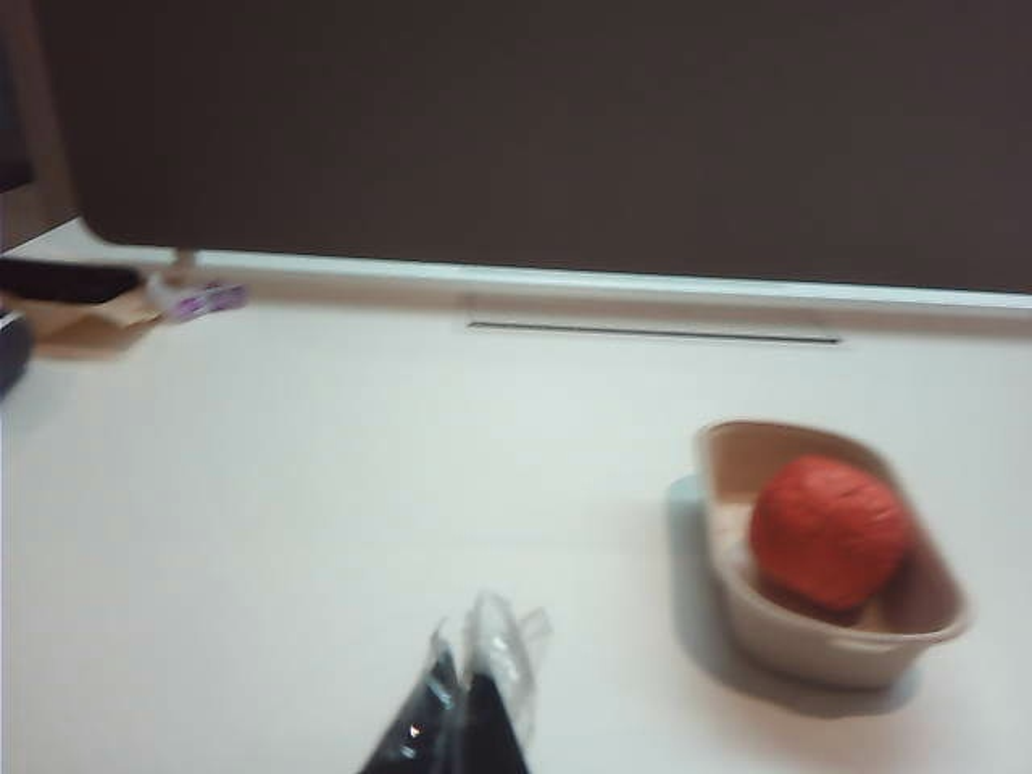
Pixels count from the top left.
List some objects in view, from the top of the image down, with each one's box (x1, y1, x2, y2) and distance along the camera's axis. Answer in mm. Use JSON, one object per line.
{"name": "black object", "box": [34, 0, 1032, 292], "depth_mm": 777}
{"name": "black object", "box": [0, 258, 142, 305], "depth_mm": 739}
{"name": "purple object", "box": [147, 274, 247, 322], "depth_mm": 699}
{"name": "black object", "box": [0, 310, 32, 397], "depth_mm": 558}
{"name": "beige plastic container", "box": [698, 421, 969, 687], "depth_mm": 351}
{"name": "red ball", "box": [750, 455, 914, 611], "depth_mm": 352}

